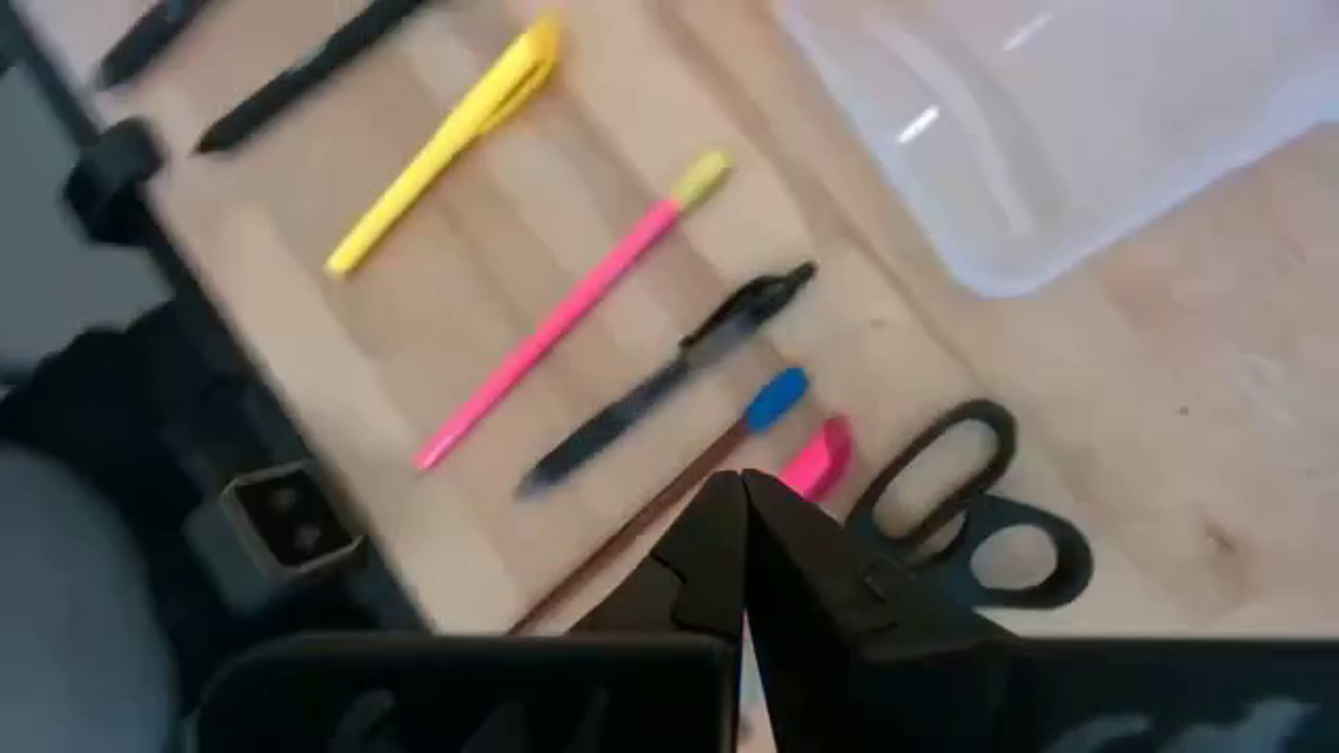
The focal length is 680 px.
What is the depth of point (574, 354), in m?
0.264
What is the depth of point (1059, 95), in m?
0.215
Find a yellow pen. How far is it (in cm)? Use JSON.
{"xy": [524, 70], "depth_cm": 25.4}
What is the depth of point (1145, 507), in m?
0.215
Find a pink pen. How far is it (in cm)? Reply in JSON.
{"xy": [708, 168], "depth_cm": 24.2}
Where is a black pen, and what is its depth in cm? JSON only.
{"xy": [760, 300], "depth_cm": 23.8}
